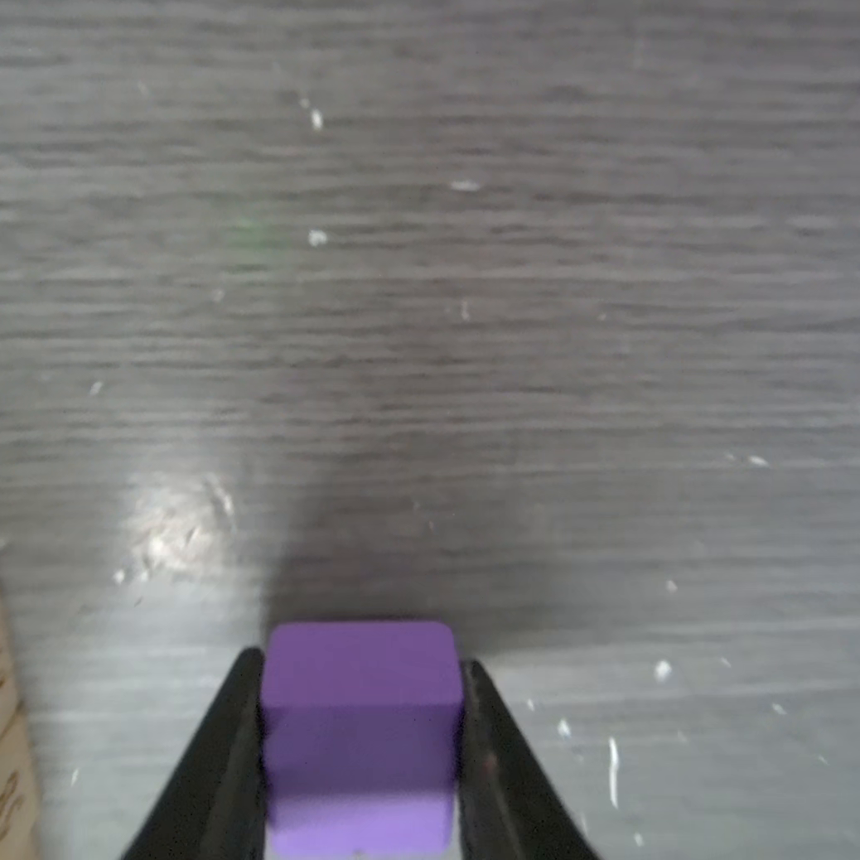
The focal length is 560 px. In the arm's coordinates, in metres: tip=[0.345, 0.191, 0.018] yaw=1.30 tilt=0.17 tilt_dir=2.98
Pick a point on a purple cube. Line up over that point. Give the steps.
Purple cube: pixel (359, 726)
Spot straight below the gripper: (373, 686)
Offset right in the image: about -0.002 m
Offset up in the image: about 0.008 m (as if seen from straight overhead; perspective puts the point's pixel below the landing spot)
Image right, in the arm's axes = (cos(yaw), sin(yaw)) = (cos(1.30), sin(1.30)) = (0.267, 0.964)
Image up, in the arm's axes = (-sin(yaw), cos(yaw)) = (-0.964, 0.267)
Move = offset right * image right + offset up * image up = -0.002 * (0.267, 0.964) + 0.008 * (-0.964, 0.267) = (-0.008, 0.000) m
Target = tip + move = (0.345, 0.191) + (-0.008, 0.000) = (0.337, 0.191) m
Length of the move = sqrt((-0.008)^2 + 0.000^2) = 0.008 m
Lined up before moving (within 0.02 m)? 0.008 < 0.02, so yes
